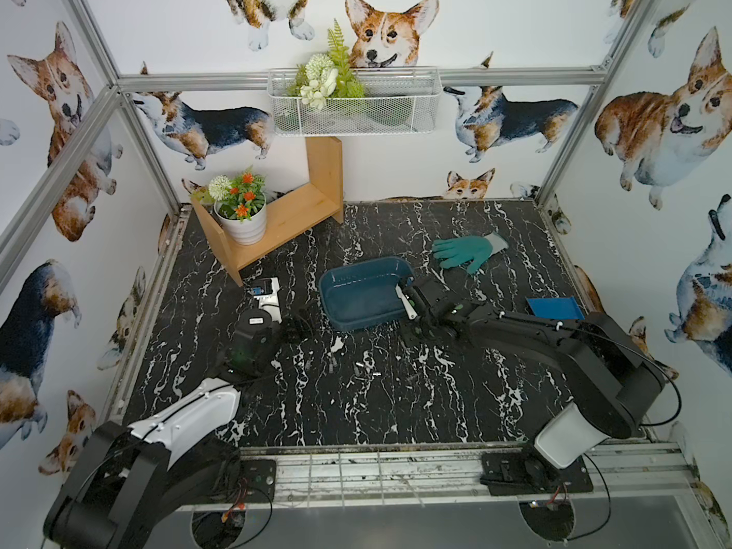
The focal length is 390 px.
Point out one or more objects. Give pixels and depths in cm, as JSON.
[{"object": "wooden shelf", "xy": [295, 210], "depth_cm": 116.2}, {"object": "white pot with flowers", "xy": [239, 201], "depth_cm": 94.4}, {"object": "green work glove", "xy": [476, 251], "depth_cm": 110.1}]
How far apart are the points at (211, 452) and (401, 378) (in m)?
0.423
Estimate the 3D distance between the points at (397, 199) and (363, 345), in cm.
52.8
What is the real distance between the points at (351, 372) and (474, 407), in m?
0.278
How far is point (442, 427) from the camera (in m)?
0.818
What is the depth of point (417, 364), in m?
0.904
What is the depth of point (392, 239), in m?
1.158
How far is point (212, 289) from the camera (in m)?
1.047
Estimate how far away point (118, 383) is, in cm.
93.3
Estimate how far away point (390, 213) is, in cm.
122.5
